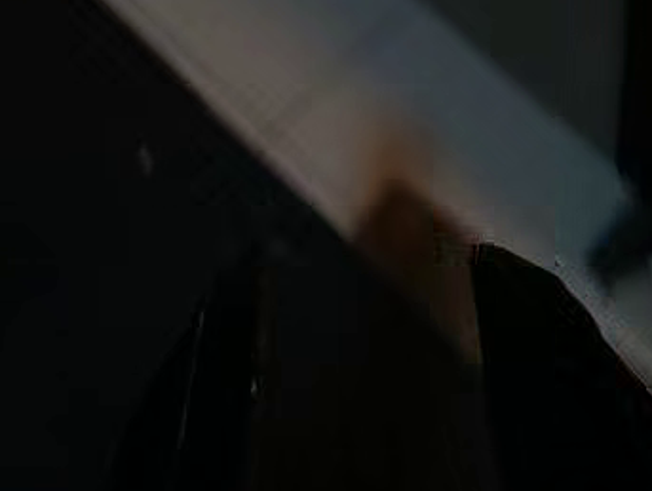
the surface at <267, 221> distance to camera (m) = 0.838
the surface at <620, 246> range from camera (m) = 0.882
camera-to-surface at <460, 231> distance (m) = 0.880
the surface at <597, 212> camera range (m) = 0.930
depth reading for the surface at <335, 69> (m) = 0.900
distance from camera to the surface at <383, 99> (m) = 0.902
Euclidean distance the surface at <267, 221> to the surface at <383, 99> (m) = 0.206
the surface at <191, 84> z-depth (m) = 0.860
